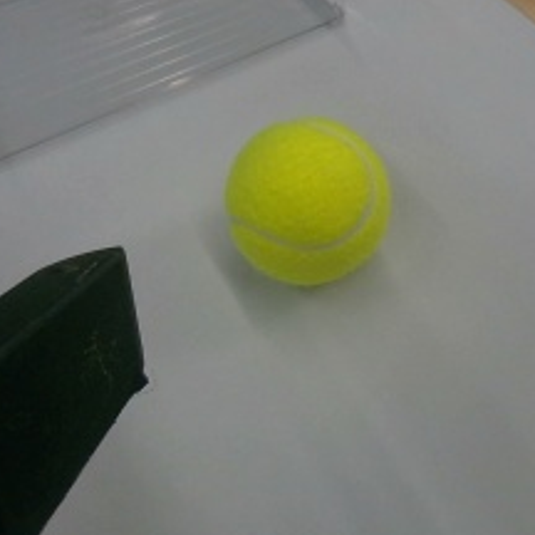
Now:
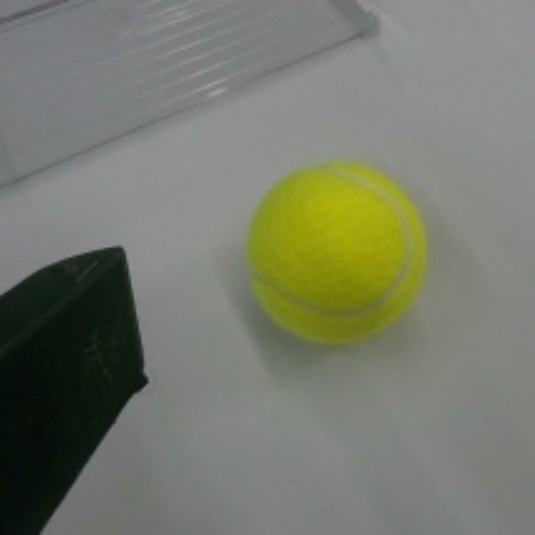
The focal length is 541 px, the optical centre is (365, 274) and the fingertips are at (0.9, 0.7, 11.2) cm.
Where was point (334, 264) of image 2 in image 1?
[304, 200]
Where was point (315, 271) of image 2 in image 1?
[287, 206]
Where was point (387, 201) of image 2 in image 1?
[351, 147]
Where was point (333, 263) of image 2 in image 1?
[303, 199]
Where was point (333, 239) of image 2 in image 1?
[302, 177]
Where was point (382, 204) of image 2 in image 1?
[347, 148]
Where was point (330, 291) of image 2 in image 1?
[301, 225]
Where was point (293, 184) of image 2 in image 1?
[266, 135]
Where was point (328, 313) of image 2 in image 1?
[300, 248]
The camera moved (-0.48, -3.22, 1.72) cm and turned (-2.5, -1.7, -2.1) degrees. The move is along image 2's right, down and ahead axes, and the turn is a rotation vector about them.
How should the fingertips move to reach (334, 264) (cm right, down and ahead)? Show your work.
Match in image 1: (304, 200)
Lens distortion: small
With the camera's turn undone = (304, 200) rotated by (2.5, 1.7, 2.1) degrees = (323, 174)
Parallax in y = 174 - 264 = -90 px
Pixels from centre = 174 - 274 = -100 px
Depth = (focal length * move down - pixels from centre * move ahead) / parallax = (541 * (-3.22) - (-100) * 1.72) / (-90) = (-1742.02 - (-172)) / (-90) = -1570.02 / (-90) = 17.4 cm
Right of the camera = (x - centre x) * depth / focal length = (334 - 365) * 17.4 / 541 = -1.0 cm
Down from the camera = (y - centre y) * depth / focal length = (264 - 274) * 17.4 / 541 = -0.3 cm
From the fingertips = (right, down, depth) - fingertips = (-1.0, -0.3, 17.4) - (0.9, 0.7, 11.2) = (-1.9, -1.0, 6.2) cm
Is that point where the fingertips would close? no
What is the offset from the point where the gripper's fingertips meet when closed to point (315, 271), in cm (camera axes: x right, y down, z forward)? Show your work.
Match in image 1: (287, 206)
Lens distortion: small
With the camera's turn undone = (287, 206) rotated by (2.5, 1.7, 2.1) degrees = (306, 180)
Parallax in y = 180 - 271 = -91 px
Pixels from centre = 180 - 274 = -94 px
Depth = (focal length * move down - pixels from centre * move ahead) / parallax = (541 * (-3.22) - (-94) * 1.72) / (-91) = (-1742.02 - (-161.68)) / (-91) = -1580.34 / (-91) = 17.4 cm
Right of the camera = (x - centre x) * depth / focal length = (315 - 365) * 17.4 / 541 = -1.6 cm
Down from the camera = (y - centre y) * depth / focal length = (271 - 274) * 17.4 / 541 = -0.1 cm
From the fingertips = (right, down, depth) - fingertips = (-1.6, -0.1, 17.4) - (0.9, 0.7, 11.2) = (-2.5, -0.8, 6.2) cm
Is that point where the fingertips would close? no
